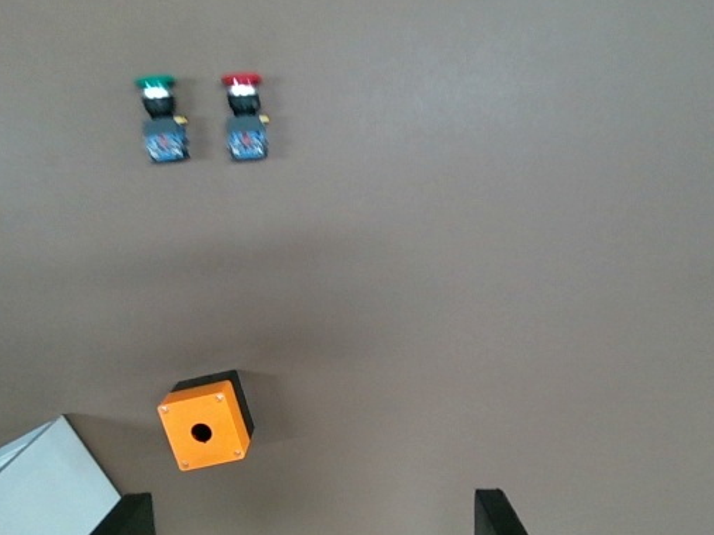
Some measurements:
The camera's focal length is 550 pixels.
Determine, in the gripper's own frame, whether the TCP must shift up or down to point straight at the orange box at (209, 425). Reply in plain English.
In gripper coordinates, the vertical direction toward the orange box at (209, 425) is down.
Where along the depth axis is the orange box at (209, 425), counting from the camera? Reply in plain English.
The camera sees the orange box at a depth of 0.566 metres.
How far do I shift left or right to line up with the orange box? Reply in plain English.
Seen from the wrist camera, the orange box is offset from the fingertips by 0.133 metres to the left.
